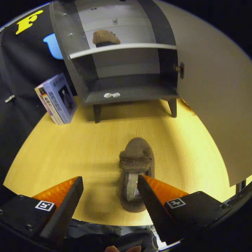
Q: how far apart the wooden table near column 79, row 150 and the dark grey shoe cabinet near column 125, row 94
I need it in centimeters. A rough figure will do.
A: About 30 centimeters.
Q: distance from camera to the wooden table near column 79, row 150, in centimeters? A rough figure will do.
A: It's about 40 centimeters away.
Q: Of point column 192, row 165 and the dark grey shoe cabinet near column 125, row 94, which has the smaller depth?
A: Point column 192, row 165 is nearer.
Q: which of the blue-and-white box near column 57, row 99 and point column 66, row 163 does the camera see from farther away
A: It would be the blue-and-white box near column 57, row 99.
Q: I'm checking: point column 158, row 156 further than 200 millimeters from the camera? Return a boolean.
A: True
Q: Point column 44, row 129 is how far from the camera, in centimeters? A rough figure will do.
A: It's 53 centimeters away.
